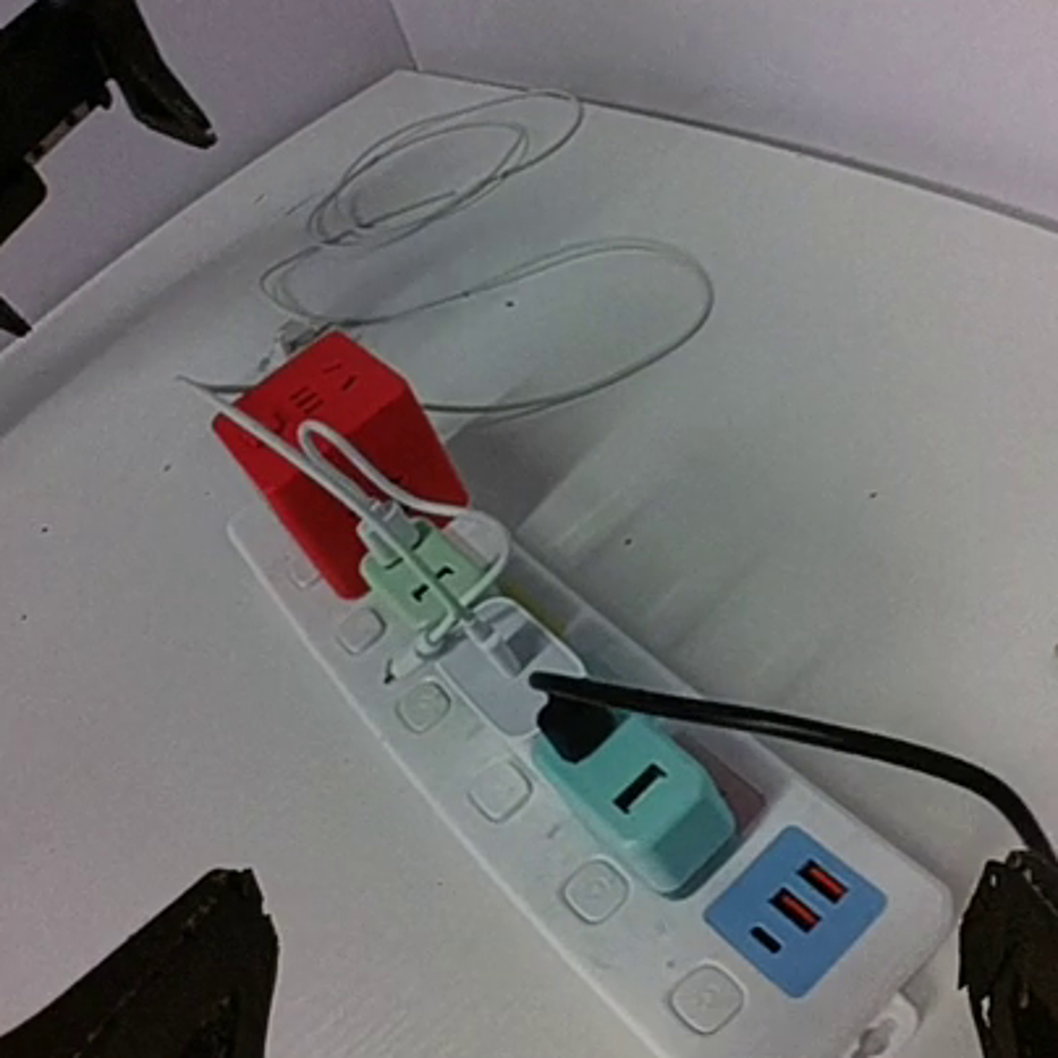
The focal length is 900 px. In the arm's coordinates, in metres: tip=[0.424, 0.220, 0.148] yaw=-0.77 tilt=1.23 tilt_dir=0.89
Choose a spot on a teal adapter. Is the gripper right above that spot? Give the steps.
Teal adapter: at (635, 789)
Going straight down, the gripper lands at: (747, 1045)
Gap right in the image ≈ -0.015 m
Gap up in the image ≈ 0.053 m
Image right, in the arm's axes = (cos(yaw), sin(yaw)) = (cos(-0.77), sin(-0.77)) = (0.718, -0.696)
Image up, in the arm's axes = (-sin(yaw), cos(yaw)) = (0.696, 0.718)
Move = gap right · image right + gap up · image up = -0.015 · (0.718, -0.696) + 0.053 · (0.696, 0.718) = (0.026, 0.048) m
Target = tip + move = (0.424, 0.220) + (0.026, 0.048) = (0.450, 0.268) m
Distance to move = √(0.026² + 0.048²) = 0.055 m
Lined up (within 0.02 m)? 0.055 ≥ 0.02, so no
